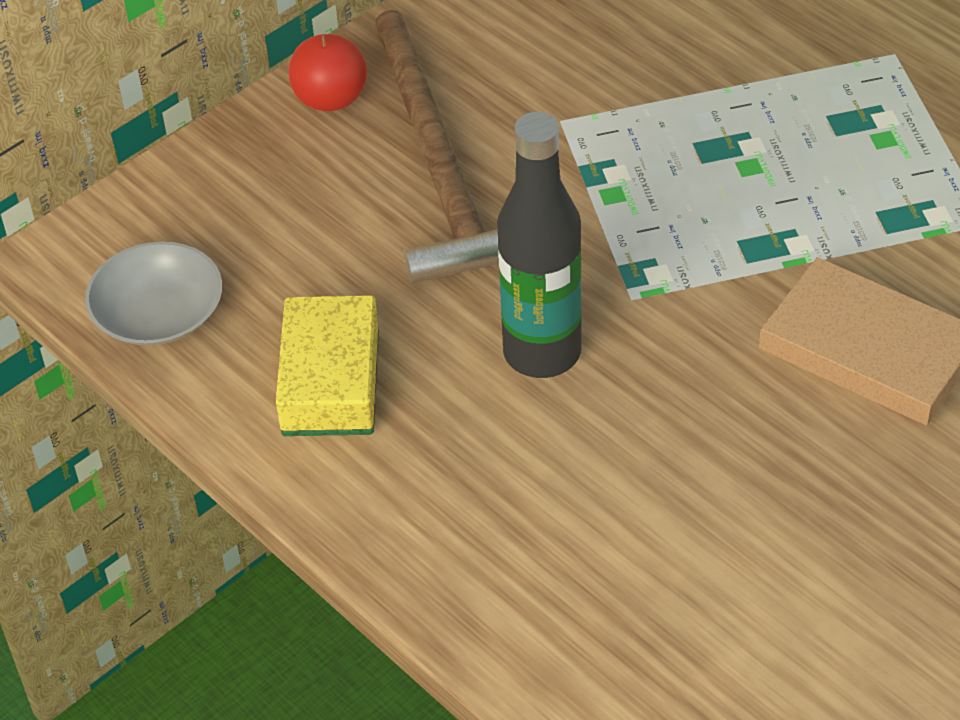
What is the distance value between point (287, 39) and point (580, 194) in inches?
19.75

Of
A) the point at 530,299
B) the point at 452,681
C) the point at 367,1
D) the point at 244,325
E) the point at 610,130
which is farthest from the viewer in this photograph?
the point at 367,1

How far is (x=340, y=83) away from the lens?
5.911ft

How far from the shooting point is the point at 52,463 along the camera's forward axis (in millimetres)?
2255

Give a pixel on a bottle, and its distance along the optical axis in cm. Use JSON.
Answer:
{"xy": [539, 257], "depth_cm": 154.2}

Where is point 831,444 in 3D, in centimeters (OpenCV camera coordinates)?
(25.7, 6.2, 159.1)

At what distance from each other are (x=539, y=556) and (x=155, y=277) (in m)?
0.404

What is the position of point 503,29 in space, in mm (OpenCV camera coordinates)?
(21, -289, 1902)

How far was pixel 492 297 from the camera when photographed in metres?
1.698

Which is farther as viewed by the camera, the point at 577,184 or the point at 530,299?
the point at 577,184

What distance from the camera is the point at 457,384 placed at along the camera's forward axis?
1642mm

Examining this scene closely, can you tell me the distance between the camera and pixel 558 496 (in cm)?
157.0

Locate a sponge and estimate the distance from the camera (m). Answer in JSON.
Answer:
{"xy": [328, 366], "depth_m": 1.606}

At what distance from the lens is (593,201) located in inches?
69.35

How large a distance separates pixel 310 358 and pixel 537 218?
21.1cm

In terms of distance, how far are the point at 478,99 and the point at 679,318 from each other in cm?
29.7

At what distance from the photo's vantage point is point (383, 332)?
1.679 meters

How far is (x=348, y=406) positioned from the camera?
1.587 meters

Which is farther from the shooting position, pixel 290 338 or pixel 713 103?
pixel 713 103
